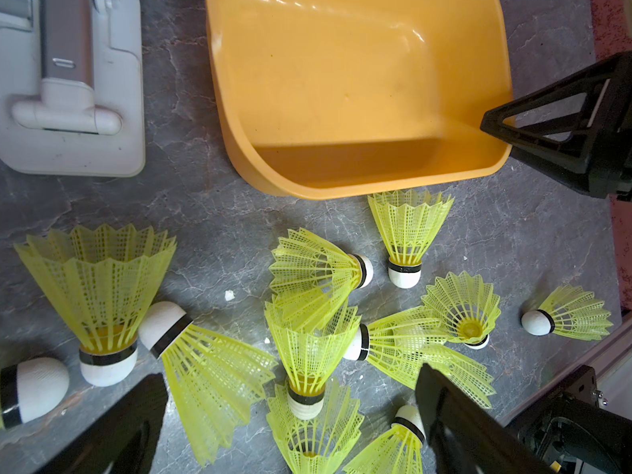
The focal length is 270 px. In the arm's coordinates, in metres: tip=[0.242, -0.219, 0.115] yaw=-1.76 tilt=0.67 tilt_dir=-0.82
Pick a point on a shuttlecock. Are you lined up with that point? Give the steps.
Shuttlecock: pixel (97, 271)
Going straight down, the gripper lands at: (229, 316)
Gap right in the picture ≈ -0.068 m
Gap up in the picture ≈ 0.036 m
Picture right, in the arm's axes = (cos(yaw), sin(yaw)) = (cos(-1.76), sin(-1.76)) = (-0.188, -0.982)
Picture up, in the arm's axes = (-sin(yaw), cos(yaw)) = (0.982, -0.188)
Move = gap right · picture right + gap up · picture up = -0.068 · (-0.188, -0.982) + 0.036 · (0.982, -0.188) = (0.048, 0.060) m
Target = tip + move = (0.242, -0.219) + (0.048, 0.060) = (0.290, -0.159) m
Length of the move = √(0.048² + 0.060²) = 0.077 m
Lined up (within 0.02 m)? 0.077 ≥ 0.02, so no
